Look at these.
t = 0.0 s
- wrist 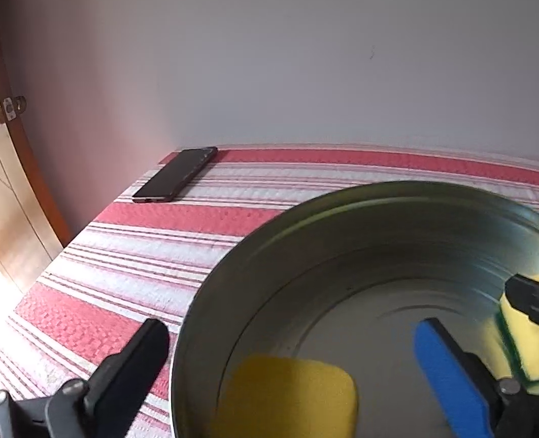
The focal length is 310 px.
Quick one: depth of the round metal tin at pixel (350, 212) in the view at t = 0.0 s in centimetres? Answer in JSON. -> {"answer_cm": 22.0}
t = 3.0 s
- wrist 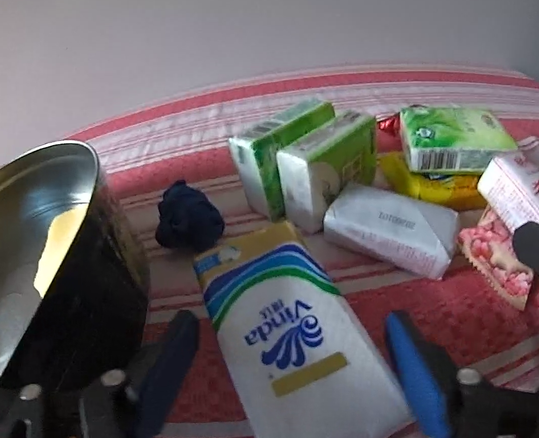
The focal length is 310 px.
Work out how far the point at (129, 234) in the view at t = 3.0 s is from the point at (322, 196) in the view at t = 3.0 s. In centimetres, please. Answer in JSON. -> {"answer_cm": 10.6}
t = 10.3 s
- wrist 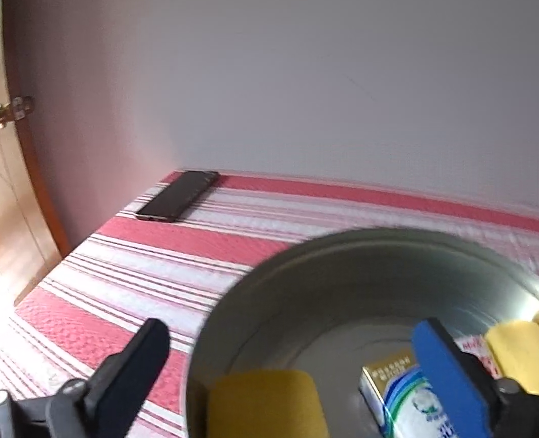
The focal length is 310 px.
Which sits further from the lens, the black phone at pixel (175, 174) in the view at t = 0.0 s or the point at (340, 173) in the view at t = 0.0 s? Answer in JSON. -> {"answer": "black phone at pixel (175, 174) in the view at t = 0.0 s"}
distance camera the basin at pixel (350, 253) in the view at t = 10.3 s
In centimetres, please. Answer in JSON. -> {"answer_cm": 24.6}
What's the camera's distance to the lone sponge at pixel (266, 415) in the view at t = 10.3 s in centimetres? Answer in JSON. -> {"answer_cm": 14.6}
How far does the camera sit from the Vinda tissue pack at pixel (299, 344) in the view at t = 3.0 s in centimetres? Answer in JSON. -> {"answer_cm": 9.9}
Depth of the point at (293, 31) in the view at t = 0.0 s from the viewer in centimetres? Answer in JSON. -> {"answer_cm": 39.1}
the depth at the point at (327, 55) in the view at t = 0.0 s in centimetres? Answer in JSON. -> {"answer_cm": 39.7}
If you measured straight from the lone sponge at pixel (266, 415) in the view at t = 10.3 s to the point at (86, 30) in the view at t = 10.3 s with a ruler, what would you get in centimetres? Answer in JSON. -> {"answer_cm": 73.7}
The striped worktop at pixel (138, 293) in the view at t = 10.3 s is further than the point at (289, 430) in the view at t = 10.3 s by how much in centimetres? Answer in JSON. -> {"answer_cm": 15.8}
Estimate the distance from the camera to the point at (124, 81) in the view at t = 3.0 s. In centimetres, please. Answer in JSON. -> {"answer_cm": 40.2}
